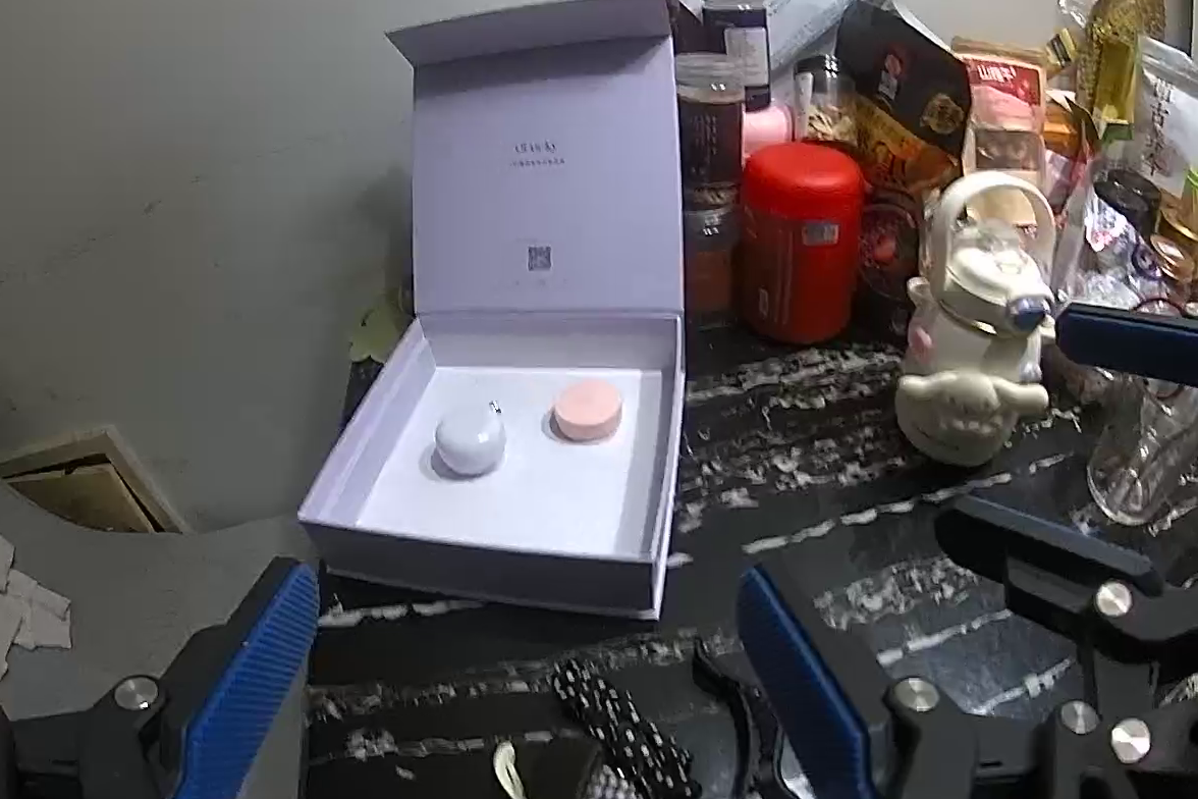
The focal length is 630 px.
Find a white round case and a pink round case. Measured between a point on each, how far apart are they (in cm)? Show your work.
White round case: at (470, 442), depth ≈ 44.0 cm
Pink round case: at (589, 412), depth ≈ 46.0 cm
Offset in the image plane ≈ 8.8 cm
Depth offset = 46.0 - 44.0 = 2.0 cm
Total distance = sqrt(offset in the image plane^2 + depth offset^2) = sqrt(8.8^2 + 2.0^2) = 9.0 cm
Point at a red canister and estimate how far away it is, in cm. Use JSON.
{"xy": [801, 247], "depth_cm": 44.6}
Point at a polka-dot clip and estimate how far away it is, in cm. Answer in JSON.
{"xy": [622, 731], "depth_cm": 27.5}
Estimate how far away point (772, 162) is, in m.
0.450
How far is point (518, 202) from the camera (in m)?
0.493
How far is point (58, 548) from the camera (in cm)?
70.8
